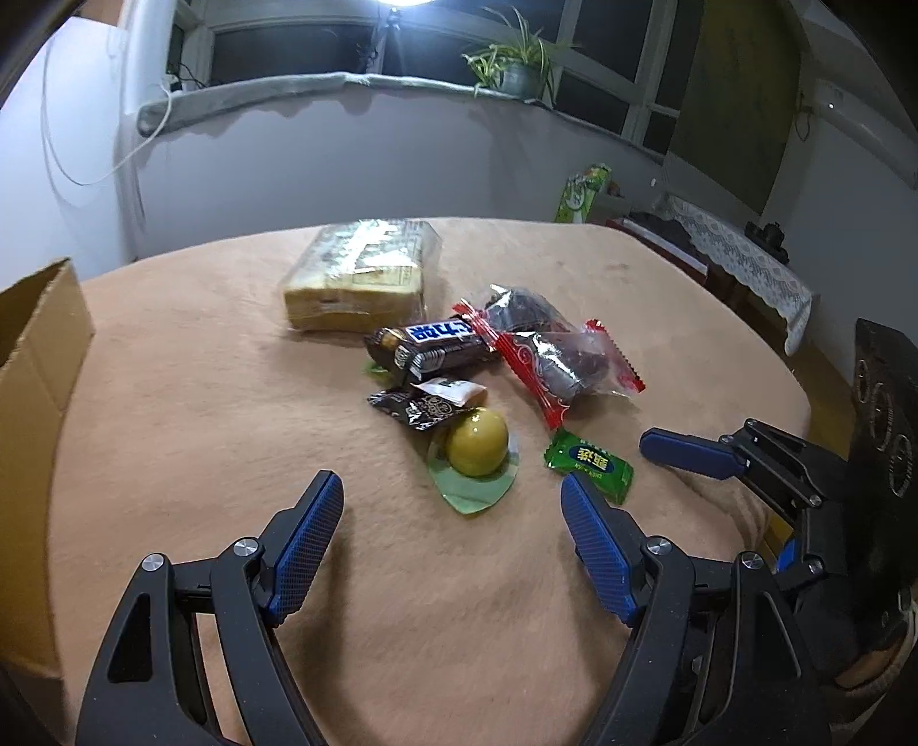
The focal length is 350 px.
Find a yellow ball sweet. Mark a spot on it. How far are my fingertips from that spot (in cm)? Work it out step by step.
Where the fingertips would meet: pixel (452, 474), depth ≈ 13.1 cm
Yellow ball sweet: pixel (476, 446), depth ≈ 14.1 cm
Forward = object depth - fingertip depth = 14.1 - 13.1 = 1.0 cm
Right of the fingertips ≈ 1.0 cm
Down from the fingertips ≈ -0.9 cm
Total distance = √(forward² + right² + down²) = √(1.0² + 1.0² + (-0.9)²) = 1.7 cm
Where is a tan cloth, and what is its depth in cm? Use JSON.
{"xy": [438, 625], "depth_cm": 10.0}
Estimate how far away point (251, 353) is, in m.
0.177
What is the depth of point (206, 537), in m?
0.102
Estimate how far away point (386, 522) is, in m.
0.125
